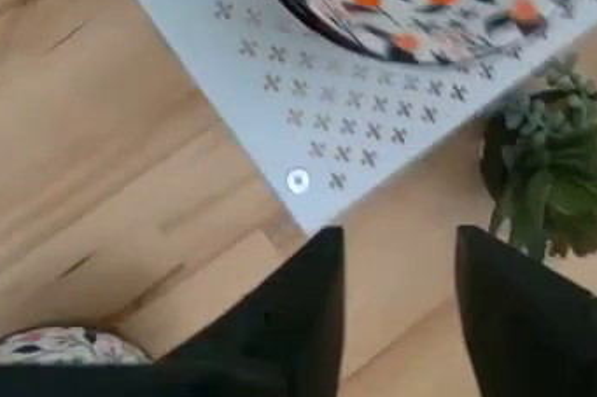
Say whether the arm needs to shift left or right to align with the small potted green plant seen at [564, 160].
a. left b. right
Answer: b
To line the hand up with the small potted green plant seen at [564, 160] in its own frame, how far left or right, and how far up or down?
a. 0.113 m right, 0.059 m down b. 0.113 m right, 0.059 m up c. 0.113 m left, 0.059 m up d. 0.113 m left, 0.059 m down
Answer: a
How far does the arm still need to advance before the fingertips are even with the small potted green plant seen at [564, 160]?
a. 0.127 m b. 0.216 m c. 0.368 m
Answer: b
